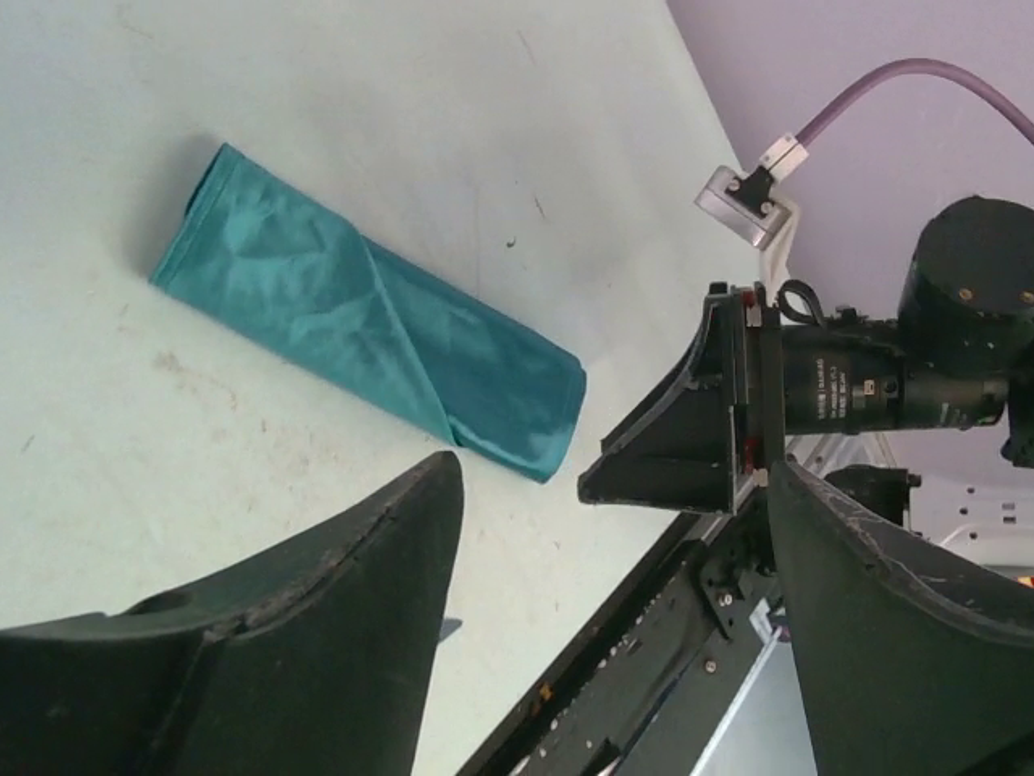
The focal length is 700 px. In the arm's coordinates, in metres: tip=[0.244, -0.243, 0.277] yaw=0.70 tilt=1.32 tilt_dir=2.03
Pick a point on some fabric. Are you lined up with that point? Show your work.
Fabric: at (272, 265)
Where the gripper would land, going straight down: (232, 564)
Gap right in the picture ~ -0.013 m (as if seen from straight overhead; perspective puts the point's pixel right of the landing spot)
Gap up in the picture ~ 0.146 m
Picture right, in the arm's axes = (cos(yaw), sin(yaw)) = (cos(0.70), sin(0.70)) = (0.765, 0.644)
Picture up, in the arm's axes = (-sin(yaw), cos(yaw)) = (-0.644, 0.765)
Move = gap right * picture right + gap up * picture up = -0.013 * (0.765, 0.644) + 0.146 * (-0.644, 0.765) = (-0.104, 0.103) m
Goal = tip + move = (0.244, -0.243) + (-0.104, 0.103) = (0.140, -0.140) m
Length of the move = sqrt((-0.104)**2 + 0.103**2) = 0.146 m
Lined up (within 0.02 m)? 0.146 >= 0.02, so no
